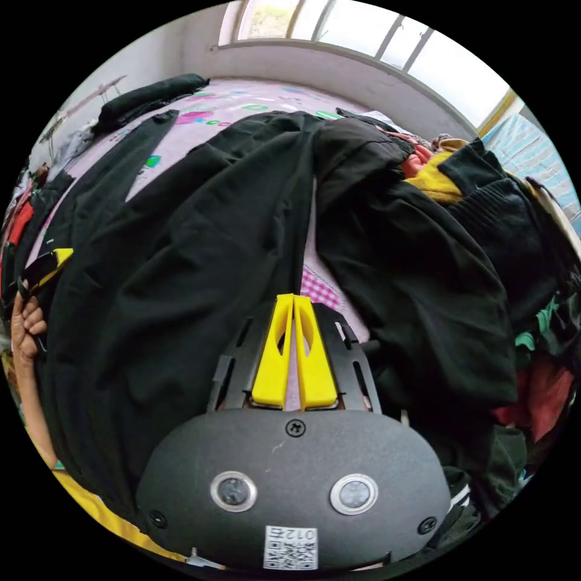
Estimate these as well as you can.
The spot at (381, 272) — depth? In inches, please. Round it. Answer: 9 in
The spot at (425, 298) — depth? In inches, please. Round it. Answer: 7 in
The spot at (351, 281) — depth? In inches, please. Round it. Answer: 8 in
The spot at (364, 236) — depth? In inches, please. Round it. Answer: 9 in
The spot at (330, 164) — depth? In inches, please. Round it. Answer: 8 in
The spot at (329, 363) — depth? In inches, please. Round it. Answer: 3 in
